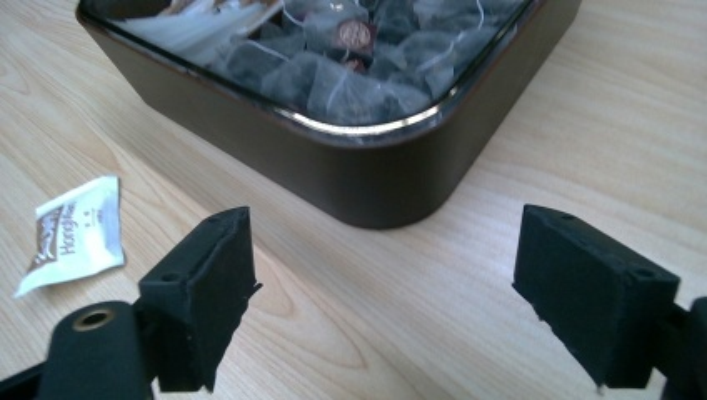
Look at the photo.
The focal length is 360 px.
(1) What's farther from the viewpoint: the sachet located at (74, 234) or the tray located at (367, 177)?
Options: the tray | the sachet
Solution: the sachet
(2) Looking at this photo, what's the depth of pixel (592, 334)?
Options: 4 centimetres | 7 centimetres | 2 centimetres | 13 centimetres
Solution: 7 centimetres
(3) depth from camera for pixel (472, 19)
Options: 8 centimetres | 17 centimetres | 36 centimetres
Solution: 17 centimetres
